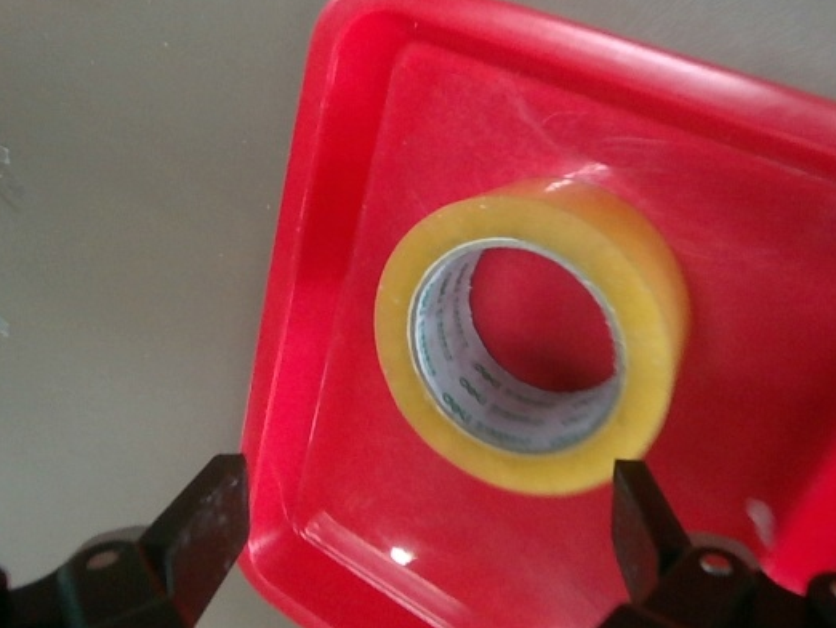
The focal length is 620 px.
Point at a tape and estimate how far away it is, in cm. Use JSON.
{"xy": [527, 438], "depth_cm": 23.8}
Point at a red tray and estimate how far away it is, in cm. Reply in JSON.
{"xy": [822, 225], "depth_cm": 20.9}
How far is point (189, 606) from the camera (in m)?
0.119
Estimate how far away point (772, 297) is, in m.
0.222
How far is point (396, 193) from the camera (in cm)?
27.8
